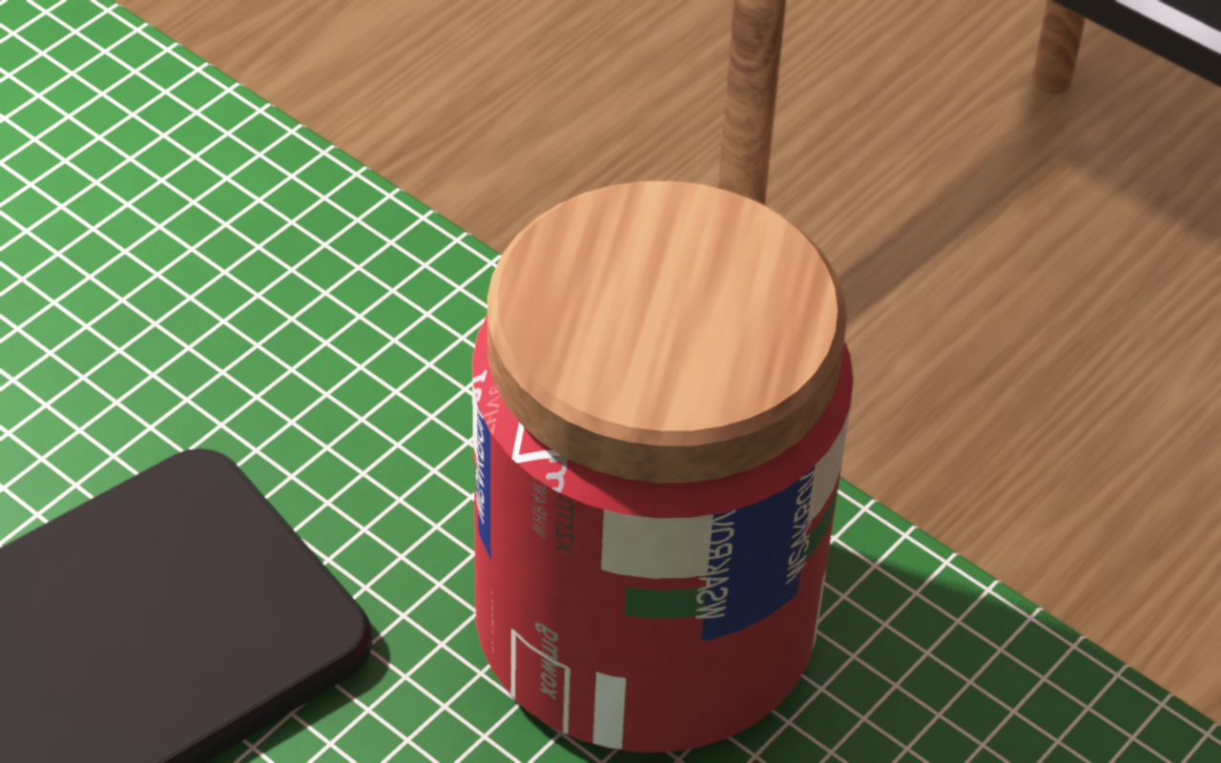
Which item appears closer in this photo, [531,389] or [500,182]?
[531,389]

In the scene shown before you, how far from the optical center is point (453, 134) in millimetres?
1835

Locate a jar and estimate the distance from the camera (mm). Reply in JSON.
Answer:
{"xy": [656, 463], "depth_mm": 510}

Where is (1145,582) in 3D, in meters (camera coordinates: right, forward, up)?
(0.317, 1.602, -0.119)

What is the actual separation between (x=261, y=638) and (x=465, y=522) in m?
0.059

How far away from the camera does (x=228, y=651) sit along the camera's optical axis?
590 mm

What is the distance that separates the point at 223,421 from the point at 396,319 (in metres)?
0.052

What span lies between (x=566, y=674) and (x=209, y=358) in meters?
0.144

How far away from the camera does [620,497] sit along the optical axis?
0.518 meters

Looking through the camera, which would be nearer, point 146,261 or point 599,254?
point 599,254

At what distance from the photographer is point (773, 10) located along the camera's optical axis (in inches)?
56.49

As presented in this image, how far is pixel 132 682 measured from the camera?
58.4cm

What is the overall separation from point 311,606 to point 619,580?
0.094 m

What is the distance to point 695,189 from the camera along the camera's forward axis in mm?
548

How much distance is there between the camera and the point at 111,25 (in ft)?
2.408

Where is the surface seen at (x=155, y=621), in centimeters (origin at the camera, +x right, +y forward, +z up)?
(-10.0, 59.4, -5.3)

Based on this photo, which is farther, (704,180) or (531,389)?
(704,180)

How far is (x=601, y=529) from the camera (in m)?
0.523
